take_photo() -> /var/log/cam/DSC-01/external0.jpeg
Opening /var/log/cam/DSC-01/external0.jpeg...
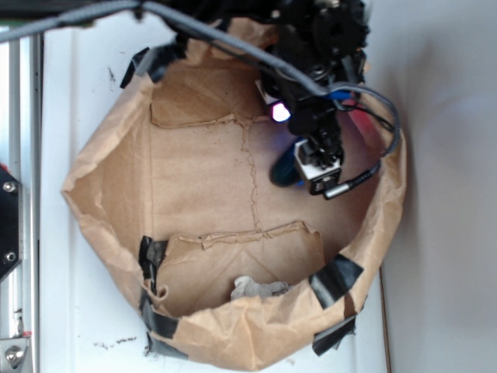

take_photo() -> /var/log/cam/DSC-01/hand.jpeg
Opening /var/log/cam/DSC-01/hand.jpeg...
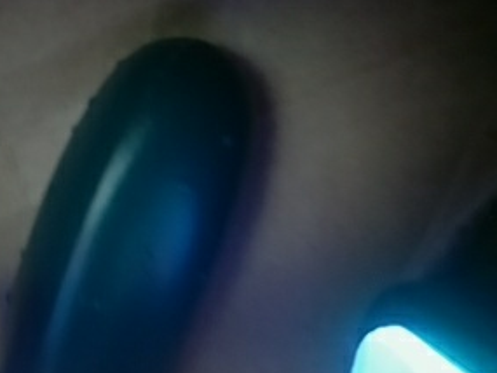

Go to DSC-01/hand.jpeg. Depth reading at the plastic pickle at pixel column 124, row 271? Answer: 6.6 cm
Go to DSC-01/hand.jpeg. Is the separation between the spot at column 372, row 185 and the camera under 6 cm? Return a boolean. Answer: False
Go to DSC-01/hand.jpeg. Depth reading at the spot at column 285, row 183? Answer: 8.4 cm
